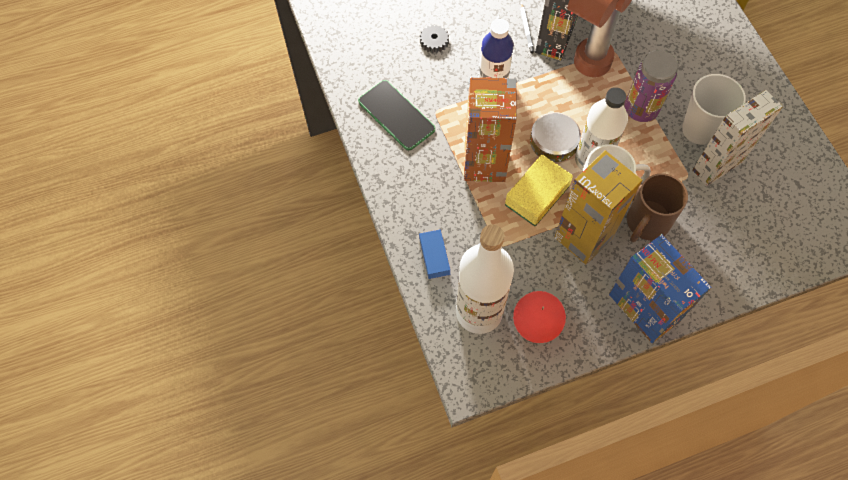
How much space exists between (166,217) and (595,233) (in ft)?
4.771

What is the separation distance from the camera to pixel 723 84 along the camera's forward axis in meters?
1.363

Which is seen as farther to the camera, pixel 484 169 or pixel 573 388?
pixel 573 388

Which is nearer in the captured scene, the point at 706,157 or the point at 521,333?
the point at 521,333

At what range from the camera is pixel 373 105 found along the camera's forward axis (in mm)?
1448

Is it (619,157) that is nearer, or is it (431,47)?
(619,157)

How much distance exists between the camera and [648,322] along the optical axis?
1239 mm

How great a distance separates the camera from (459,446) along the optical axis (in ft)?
6.634

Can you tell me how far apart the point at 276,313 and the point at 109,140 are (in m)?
0.761

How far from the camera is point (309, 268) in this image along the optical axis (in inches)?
87.36

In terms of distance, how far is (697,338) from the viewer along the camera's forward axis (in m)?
2.130

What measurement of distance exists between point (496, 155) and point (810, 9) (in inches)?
70.18

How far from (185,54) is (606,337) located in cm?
176.8

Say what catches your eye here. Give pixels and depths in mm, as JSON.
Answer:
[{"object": "bottle", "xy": [484, 282], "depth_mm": 1098}, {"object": "sponge", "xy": [538, 190], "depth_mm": 1339}]

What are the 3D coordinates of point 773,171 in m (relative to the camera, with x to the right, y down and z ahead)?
(0.607, -0.119, 1.398)

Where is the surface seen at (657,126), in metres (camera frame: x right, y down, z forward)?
(0.416, -0.202, 1.433)

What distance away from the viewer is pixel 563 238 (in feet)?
4.335

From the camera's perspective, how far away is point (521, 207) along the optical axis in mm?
1333
